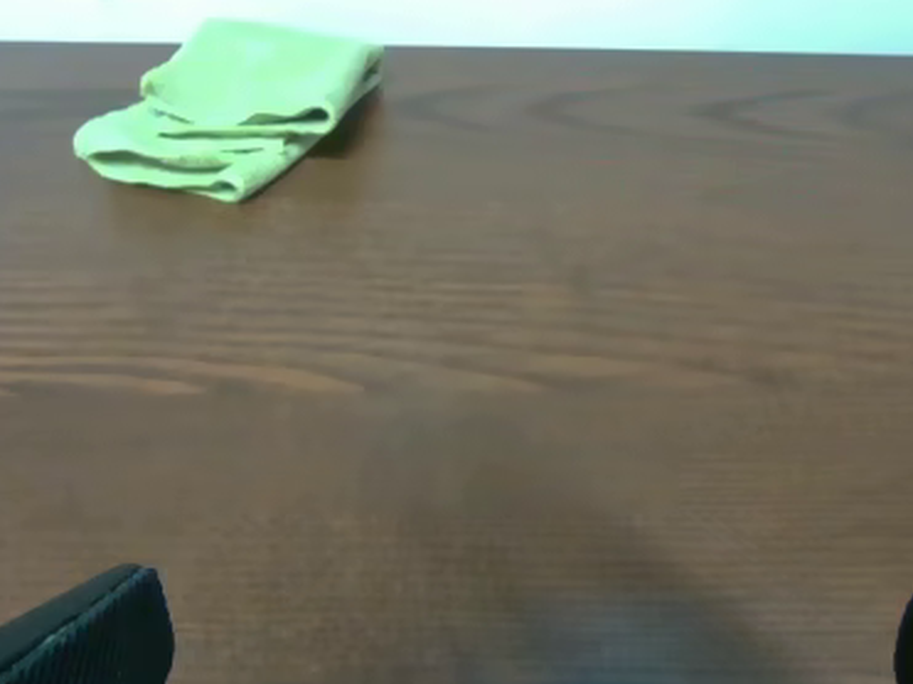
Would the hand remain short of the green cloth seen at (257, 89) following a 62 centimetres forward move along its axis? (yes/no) no
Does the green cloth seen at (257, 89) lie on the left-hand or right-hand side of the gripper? left
